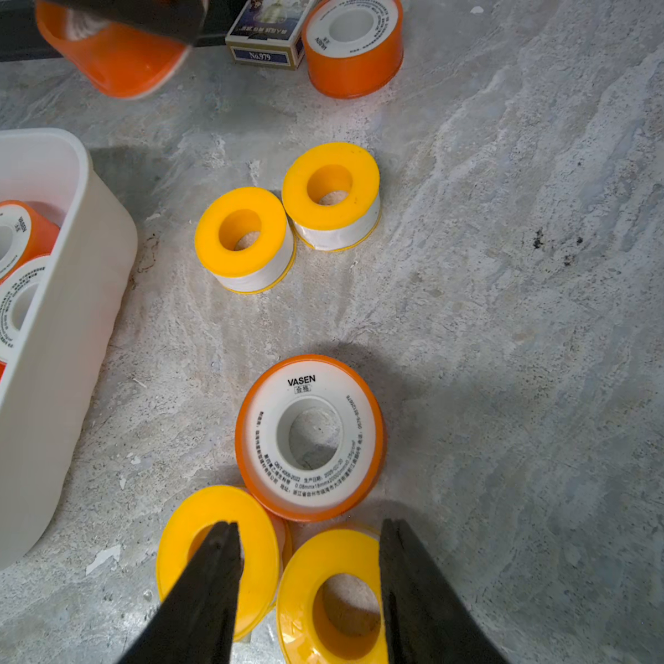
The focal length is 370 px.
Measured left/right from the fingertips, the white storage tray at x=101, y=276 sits 121mm left.
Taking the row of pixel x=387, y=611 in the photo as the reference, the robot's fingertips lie above it.
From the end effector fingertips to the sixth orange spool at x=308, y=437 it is 96mm.
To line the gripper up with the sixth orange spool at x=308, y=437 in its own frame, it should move 3mm right and 44mm down.
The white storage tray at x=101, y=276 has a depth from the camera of 223mm.
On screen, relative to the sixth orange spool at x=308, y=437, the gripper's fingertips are lower.
